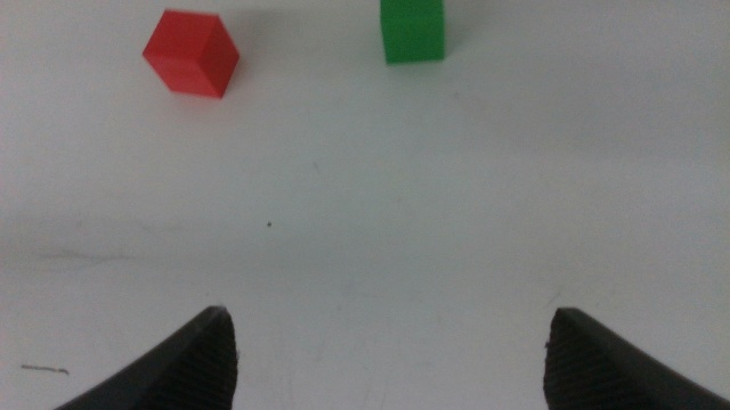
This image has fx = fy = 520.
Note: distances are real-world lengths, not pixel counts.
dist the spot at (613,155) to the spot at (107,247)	39.6 centimeters.
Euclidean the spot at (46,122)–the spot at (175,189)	14.3 centimeters.
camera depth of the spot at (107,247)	40.8 centimeters.
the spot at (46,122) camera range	45.6 centimeters.
